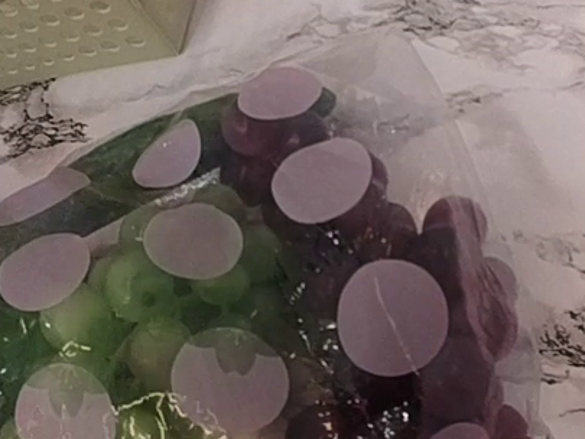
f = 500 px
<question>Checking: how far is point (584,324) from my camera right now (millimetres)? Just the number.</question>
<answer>162</answer>
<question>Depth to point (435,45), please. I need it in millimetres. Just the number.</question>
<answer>208</answer>
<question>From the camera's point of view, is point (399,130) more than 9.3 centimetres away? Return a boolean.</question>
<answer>True</answer>
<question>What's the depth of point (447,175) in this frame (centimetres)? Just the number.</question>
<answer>19.1</answer>
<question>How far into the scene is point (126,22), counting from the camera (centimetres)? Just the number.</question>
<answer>20.8</answer>
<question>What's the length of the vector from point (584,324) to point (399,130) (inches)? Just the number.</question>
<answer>4.2</answer>
